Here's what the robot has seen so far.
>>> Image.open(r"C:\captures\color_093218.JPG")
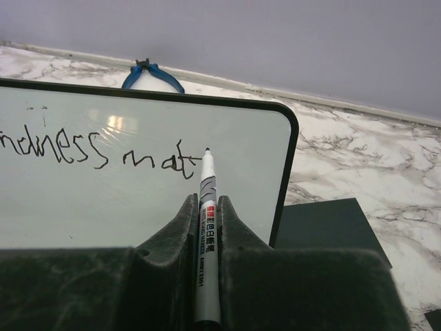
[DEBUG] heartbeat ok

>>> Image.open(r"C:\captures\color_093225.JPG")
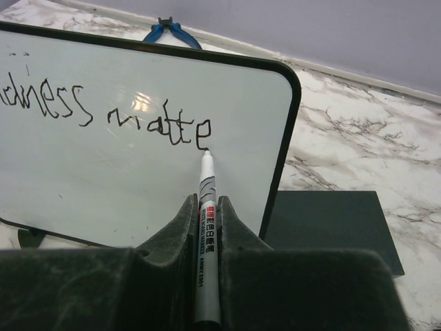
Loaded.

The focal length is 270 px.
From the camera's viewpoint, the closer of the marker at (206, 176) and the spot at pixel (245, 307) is the spot at pixel (245, 307).
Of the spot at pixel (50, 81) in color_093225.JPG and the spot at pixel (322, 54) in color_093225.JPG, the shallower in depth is the spot at pixel (50, 81) in color_093225.JPG.
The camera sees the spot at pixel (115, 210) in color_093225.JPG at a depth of 25.1 cm.
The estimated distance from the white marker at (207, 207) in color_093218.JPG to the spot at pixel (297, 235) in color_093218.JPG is 23.4 cm.
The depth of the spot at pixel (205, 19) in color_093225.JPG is 53.7 cm.
